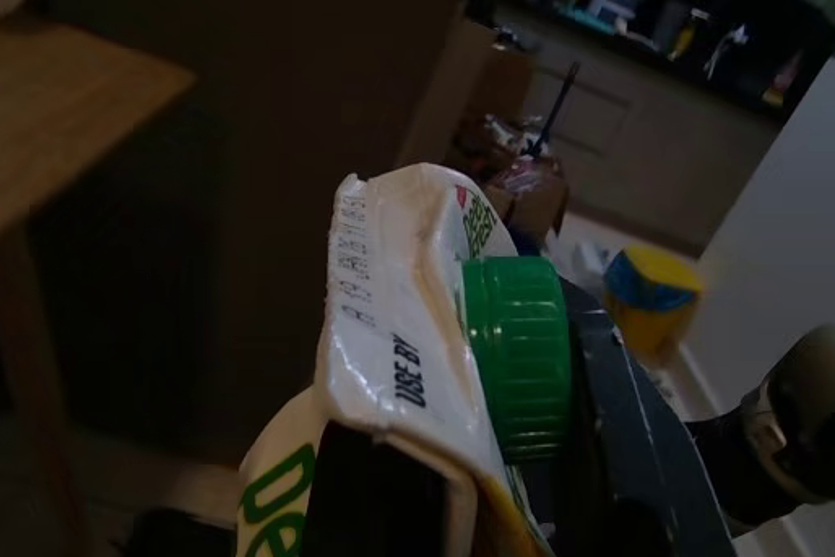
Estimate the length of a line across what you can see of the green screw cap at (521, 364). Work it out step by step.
Real span ≈ 2.5 cm
Opposite edges: (510, 258), (531, 460)
Span in pixels = sqrt((531 - 510)^2 + (460 - 258)^2) = 203 px
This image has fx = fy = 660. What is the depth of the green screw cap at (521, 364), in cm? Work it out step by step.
Distance = focal length * real span / span in pixels = 660 * 2.5 / 203 = 8.1 cm
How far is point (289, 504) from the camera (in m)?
0.079
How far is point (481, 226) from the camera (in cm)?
10.7
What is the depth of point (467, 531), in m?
0.063
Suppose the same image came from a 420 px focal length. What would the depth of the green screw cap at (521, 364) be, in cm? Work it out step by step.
Distance = focal length * real span / span in pixels = 420 * 2.5 / 203 = 5.2 cm
